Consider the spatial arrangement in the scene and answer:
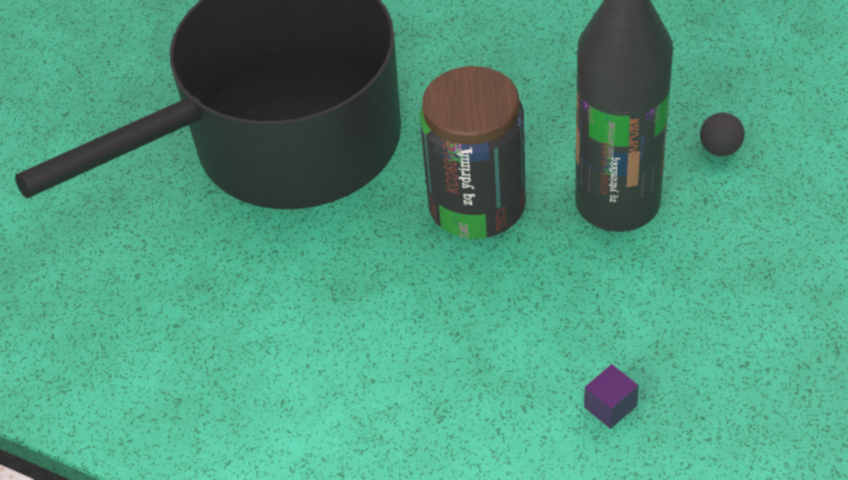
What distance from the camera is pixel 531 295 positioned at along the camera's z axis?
1.296 meters

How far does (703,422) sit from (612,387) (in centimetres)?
7.9

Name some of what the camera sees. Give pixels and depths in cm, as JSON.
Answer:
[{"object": "block", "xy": [611, 396], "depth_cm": 119.0}, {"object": "jar", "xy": [473, 152], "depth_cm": 124.7}]

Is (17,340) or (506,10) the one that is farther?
(506,10)

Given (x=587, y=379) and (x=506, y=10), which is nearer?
(x=587, y=379)

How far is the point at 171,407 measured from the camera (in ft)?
4.094

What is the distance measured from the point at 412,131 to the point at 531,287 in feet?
0.708

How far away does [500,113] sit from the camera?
1.246 metres

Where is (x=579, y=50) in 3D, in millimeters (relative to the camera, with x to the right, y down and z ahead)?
(124, -151, 1211)

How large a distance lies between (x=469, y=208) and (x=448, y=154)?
0.066 m

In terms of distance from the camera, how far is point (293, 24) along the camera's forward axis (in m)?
1.460

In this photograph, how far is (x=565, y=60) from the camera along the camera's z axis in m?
1.473

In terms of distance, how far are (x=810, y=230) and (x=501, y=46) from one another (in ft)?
1.180

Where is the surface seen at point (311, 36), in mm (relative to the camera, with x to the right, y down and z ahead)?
(-109, -196, 1470)

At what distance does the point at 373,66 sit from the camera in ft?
4.779

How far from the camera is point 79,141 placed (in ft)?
4.751

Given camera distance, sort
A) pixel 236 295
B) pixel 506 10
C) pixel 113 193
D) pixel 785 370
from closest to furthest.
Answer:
pixel 785 370
pixel 236 295
pixel 113 193
pixel 506 10

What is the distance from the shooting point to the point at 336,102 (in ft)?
4.765
